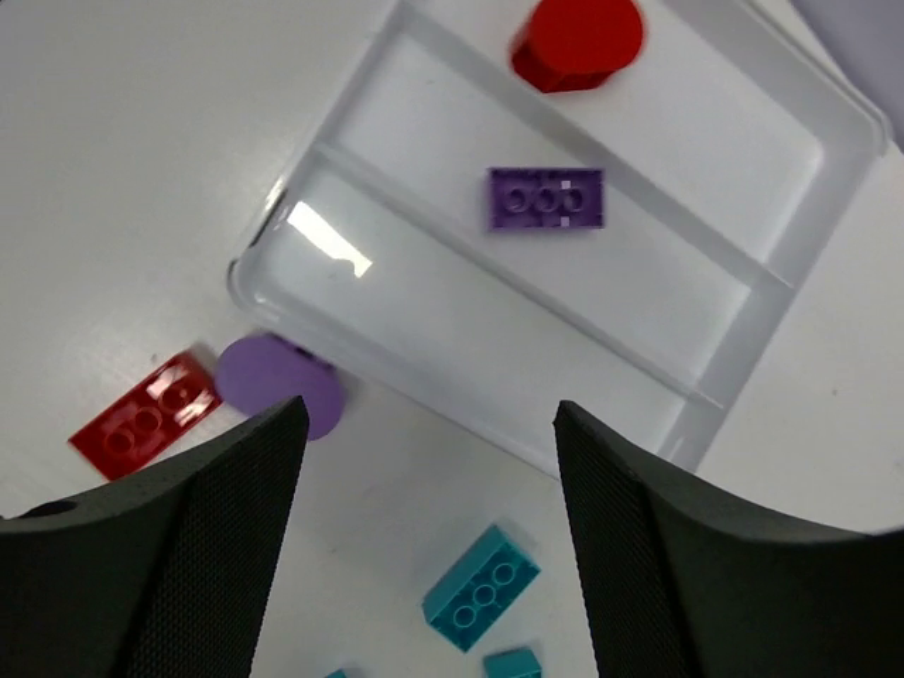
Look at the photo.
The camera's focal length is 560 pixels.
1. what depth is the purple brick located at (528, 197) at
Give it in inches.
Its depth is about 11.2in.
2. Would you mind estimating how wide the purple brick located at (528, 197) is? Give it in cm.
That'd be about 3.0cm.
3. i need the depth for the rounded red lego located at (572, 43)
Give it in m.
Approximately 0.269m.
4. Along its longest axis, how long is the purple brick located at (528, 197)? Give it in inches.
close to 2.4in
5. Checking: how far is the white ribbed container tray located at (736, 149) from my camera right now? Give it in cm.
Maybe 32.8cm.
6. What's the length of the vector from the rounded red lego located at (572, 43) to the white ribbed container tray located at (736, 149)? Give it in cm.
They're about 13.0cm apart.
